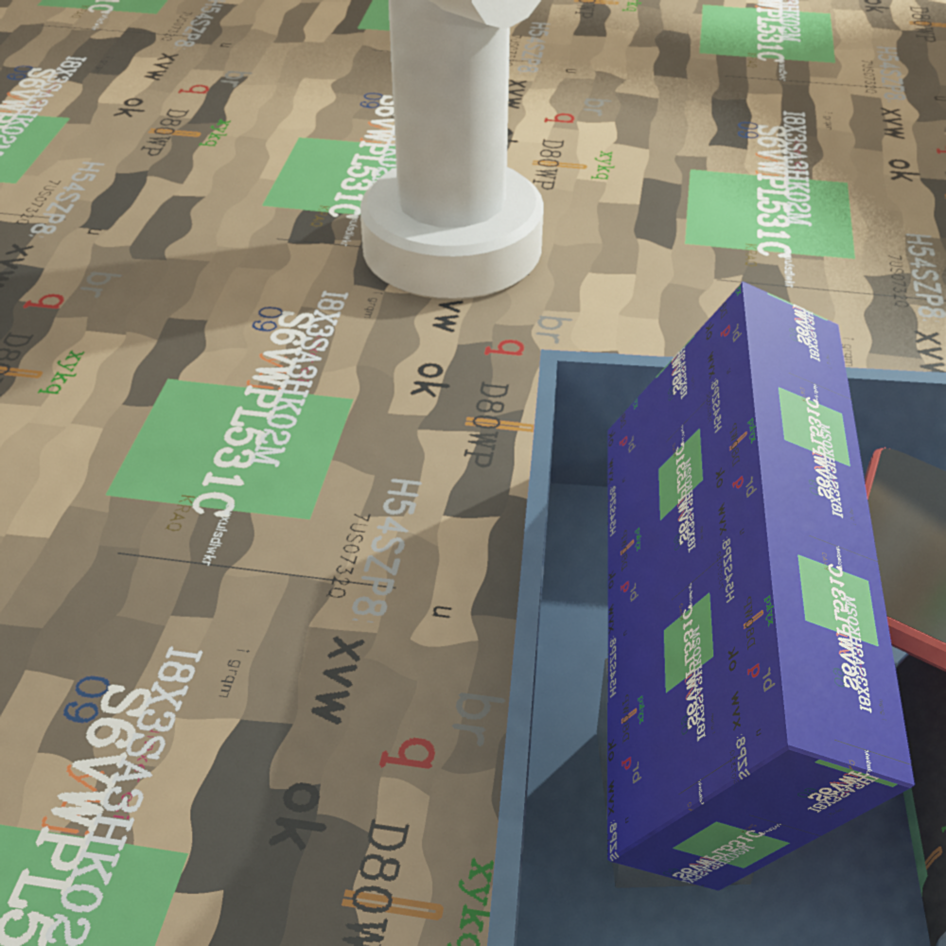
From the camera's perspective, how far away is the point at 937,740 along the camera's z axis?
1.359 ft

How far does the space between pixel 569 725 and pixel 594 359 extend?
0.15 metres

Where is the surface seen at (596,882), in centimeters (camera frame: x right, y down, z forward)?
(4.3, 14.2, 43.9)

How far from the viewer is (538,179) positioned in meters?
0.79

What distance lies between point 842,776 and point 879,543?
12.0 cm

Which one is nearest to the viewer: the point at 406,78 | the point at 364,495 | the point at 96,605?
the point at 96,605

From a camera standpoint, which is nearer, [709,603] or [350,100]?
[709,603]

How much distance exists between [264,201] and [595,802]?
456 mm

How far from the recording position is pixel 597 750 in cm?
47.8

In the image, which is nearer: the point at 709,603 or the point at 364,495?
the point at 709,603

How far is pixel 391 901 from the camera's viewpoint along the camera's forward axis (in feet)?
1.43

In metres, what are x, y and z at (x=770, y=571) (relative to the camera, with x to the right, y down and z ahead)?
(0.082, 0.027, 0.348)

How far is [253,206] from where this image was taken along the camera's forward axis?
76.7 cm

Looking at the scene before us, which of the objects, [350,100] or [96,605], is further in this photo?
[350,100]

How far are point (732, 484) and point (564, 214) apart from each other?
1.348 ft

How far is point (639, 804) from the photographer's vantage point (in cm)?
37.0

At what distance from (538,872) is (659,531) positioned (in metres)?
0.13

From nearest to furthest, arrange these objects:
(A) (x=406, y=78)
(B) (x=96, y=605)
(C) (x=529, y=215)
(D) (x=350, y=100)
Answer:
(B) (x=96, y=605)
(A) (x=406, y=78)
(C) (x=529, y=215)
(D) (x=350, y=100)

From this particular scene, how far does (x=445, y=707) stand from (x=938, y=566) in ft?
0.63

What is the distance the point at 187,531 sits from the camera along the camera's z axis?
566 mm

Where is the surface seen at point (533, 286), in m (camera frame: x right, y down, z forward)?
(0.034, -0.105, 0.706)

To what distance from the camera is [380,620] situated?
1.735 ft

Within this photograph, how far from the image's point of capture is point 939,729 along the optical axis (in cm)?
41.5
